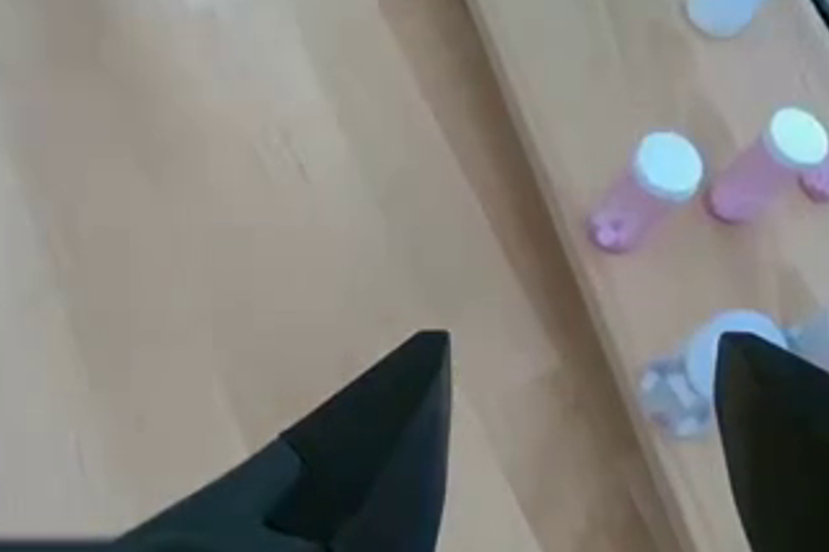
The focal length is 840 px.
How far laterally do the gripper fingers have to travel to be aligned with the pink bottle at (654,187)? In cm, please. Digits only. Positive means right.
4.6
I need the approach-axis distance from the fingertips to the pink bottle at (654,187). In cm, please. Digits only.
20.7
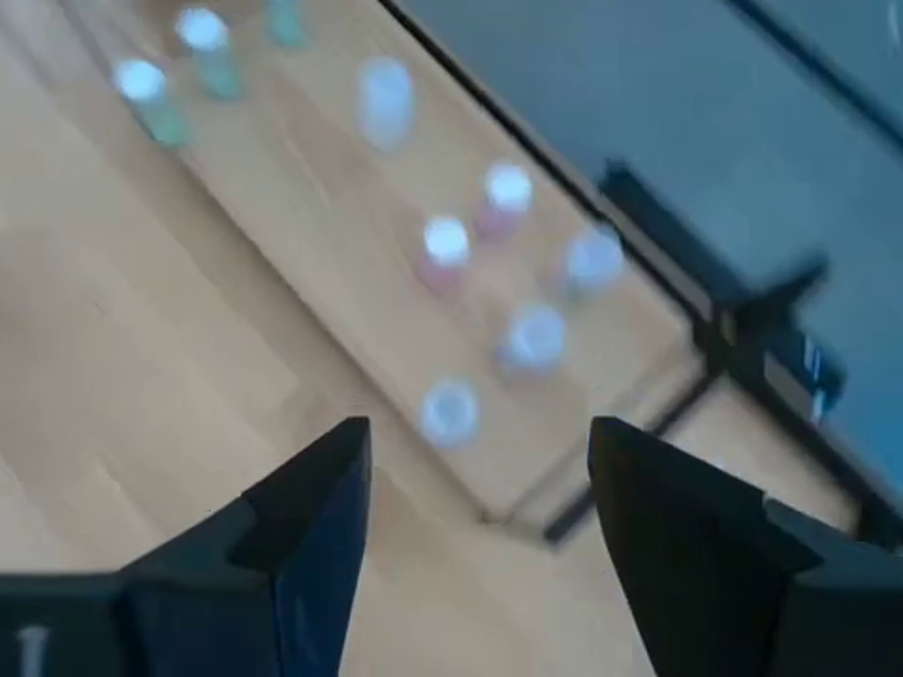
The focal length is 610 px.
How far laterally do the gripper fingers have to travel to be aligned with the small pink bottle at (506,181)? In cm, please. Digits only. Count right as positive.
4.1
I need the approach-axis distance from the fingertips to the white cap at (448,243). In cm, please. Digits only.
26.6
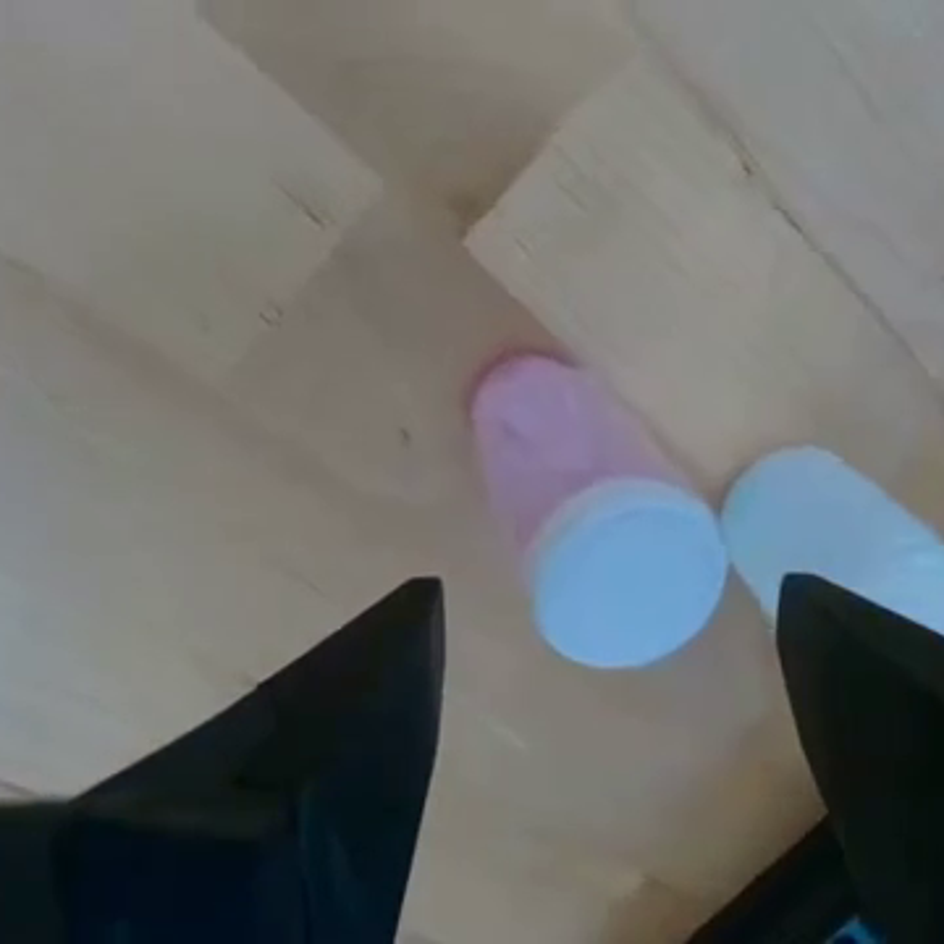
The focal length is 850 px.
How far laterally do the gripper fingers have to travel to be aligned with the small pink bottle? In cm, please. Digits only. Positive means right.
-0.3
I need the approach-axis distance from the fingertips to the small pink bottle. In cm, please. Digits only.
0.6
